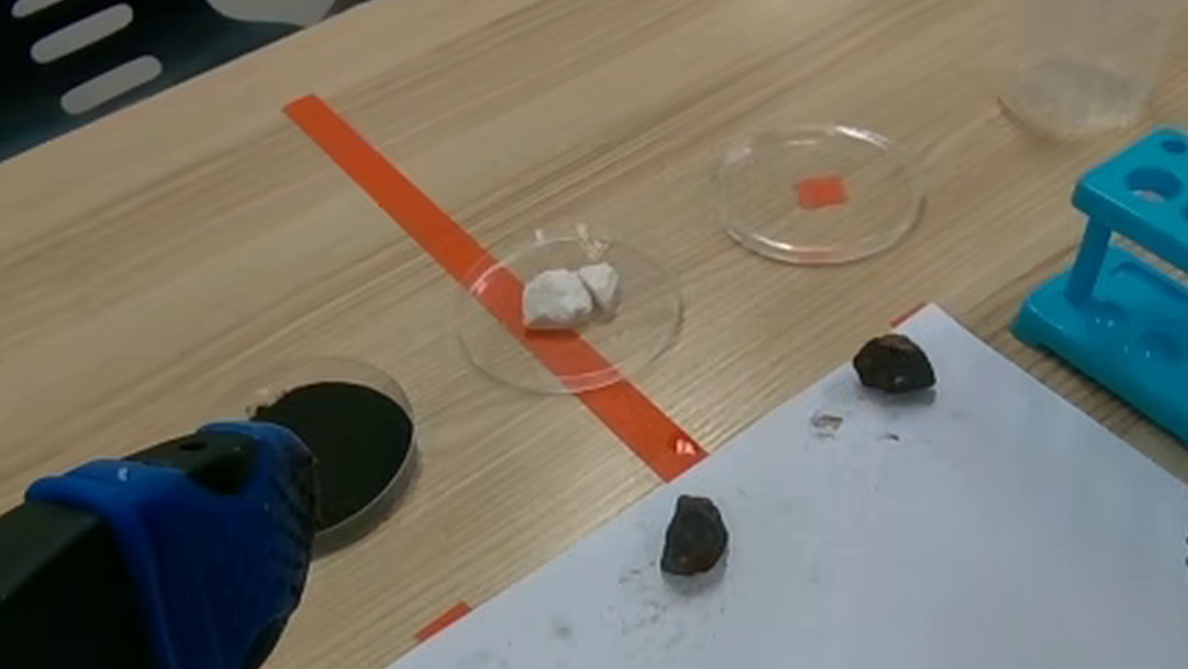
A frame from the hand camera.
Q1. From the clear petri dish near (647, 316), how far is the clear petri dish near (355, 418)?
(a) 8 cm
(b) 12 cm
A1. (b)

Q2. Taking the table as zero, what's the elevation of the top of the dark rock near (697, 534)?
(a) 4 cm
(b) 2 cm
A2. (b)

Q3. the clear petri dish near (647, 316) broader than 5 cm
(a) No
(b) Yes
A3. (b)

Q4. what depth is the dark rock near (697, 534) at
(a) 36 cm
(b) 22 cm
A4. (a)

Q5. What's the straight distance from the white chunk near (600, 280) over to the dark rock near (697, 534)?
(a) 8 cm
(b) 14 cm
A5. (b)

